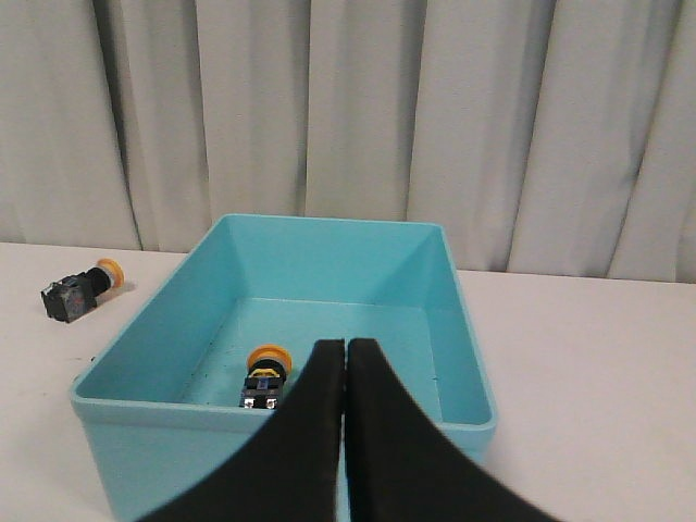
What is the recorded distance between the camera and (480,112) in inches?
23.31

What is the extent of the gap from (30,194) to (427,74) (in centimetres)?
52.1

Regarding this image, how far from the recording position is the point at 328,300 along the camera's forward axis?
0.60 metres

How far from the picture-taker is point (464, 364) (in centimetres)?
37.4

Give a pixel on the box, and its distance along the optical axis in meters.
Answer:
(164, 458), 0.306 meters

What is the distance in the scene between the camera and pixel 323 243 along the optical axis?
572 millimetres

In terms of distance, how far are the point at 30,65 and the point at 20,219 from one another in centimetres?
20.8

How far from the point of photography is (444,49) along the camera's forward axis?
0.56 m

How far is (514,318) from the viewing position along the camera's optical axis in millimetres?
591

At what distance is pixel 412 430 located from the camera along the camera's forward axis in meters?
0.08

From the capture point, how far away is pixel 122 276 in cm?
61.1

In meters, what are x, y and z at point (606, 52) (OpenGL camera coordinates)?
(0.268, 0.200, -0.554)

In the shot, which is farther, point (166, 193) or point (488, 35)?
point (166, 193)

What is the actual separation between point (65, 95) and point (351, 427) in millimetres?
666

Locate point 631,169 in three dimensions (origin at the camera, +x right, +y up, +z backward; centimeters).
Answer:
(32.9, 9.1, -62.0)

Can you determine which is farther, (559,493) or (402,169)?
(402,169)

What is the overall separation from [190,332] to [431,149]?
332mm

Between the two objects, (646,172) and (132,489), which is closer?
(132,489)
